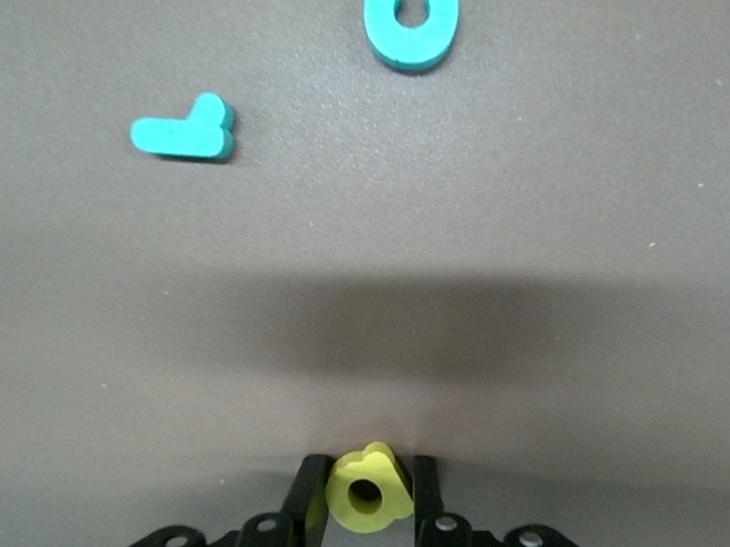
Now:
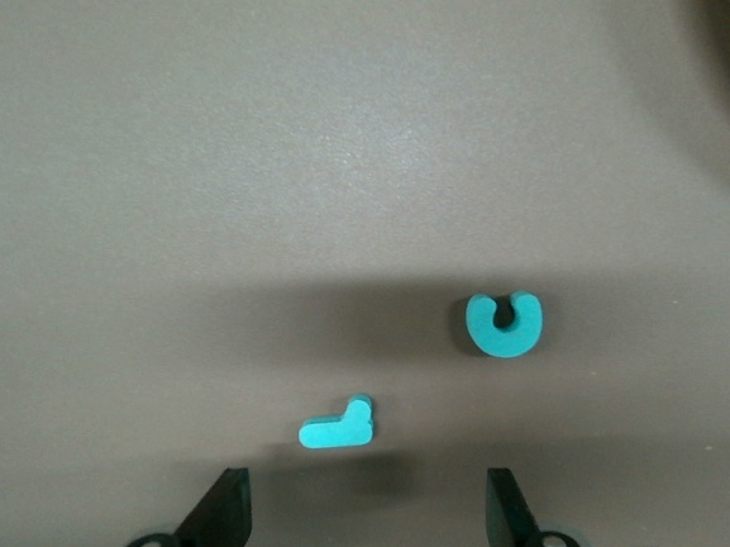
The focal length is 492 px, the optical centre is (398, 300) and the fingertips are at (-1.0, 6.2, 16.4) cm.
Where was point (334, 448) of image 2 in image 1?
[174, 156]
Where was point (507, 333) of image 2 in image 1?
[412, 29]
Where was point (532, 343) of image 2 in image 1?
[442, 46]
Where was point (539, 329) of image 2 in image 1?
[453, 26]
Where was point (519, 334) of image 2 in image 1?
[427, 31]
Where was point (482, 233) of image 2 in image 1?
out of view
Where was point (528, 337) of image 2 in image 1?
[438, 35]
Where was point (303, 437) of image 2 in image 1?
[135, 134]
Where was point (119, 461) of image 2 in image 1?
out of view
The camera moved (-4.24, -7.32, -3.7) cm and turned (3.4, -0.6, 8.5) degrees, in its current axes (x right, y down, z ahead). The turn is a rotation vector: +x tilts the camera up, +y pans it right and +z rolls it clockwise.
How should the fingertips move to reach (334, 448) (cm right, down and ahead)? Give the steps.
In image 1: (174, 156)
Lens distortion: small
Without the rotation = (174, 156) rotated by (-3.4, 0.6, -8.5) degrees = (167, 221)
Shift in y = 221 - 448 = -227 px
Pixels from centre = 221 - 300 = -79 px
Depth = (focal length · move down - pixels from centre · move ahead) / shift = (492 · (-7.32) - (-79) · (-3.7)) / (-227) = (-3601.44 - 292.3) / (-227) = -3893.74 / (-227) = 17.2 cm
Right of the camera = (x - centre x) · depth / focal length = (334 - 398) · 17.2 / 492 = -2.2 cm
Down from the camera = (y - centre y) · depth / focal length = (448 - 300) · 17.2 / 492 = 5.2 cm
Offset = (right, down, depth) - fingertips = (-2.2, 5.2, 17.2) - (-1.0, 6.2, 16.4) = (-1.2, -1.0, 0.8) cm
Between the fingers? maybe
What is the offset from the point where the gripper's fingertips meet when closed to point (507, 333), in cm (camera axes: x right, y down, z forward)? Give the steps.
In image 1: (412, 29)
Lens distortion: small
Without the rotation = (412, 29) rotated by (-3.4, 0.6, -8.5) degrees = (380, 66)
Shift in y = 66 - 333 = -267 px
Pixels from centre = 66 - 300 = -234 px
Depth = (focal length · move down - pixels from centre · move ahead) / shift = (492 · (-7.32) - (-234) · (-3.7)) / (-267) = (-3601.44 - 865.8) / (-267) = -4467.24 / (-267) = 16.7 cm
Right of the camera = (x - centre x) · depth / focal length = (507 - 398) · 16.7 / 492 = 3.7 cm
Down from the camera = (y - centre y) · depth / focal length = (333 - 300) · 16.7 / 492 = 1.1 cm
Offset = (right, down, depth) - fingertips = (3.7, 1.1, 16.7) - (-1.0, 6.2, 16.4) = (4.7, -5.1, 0.3) cm
Between the fingers? no
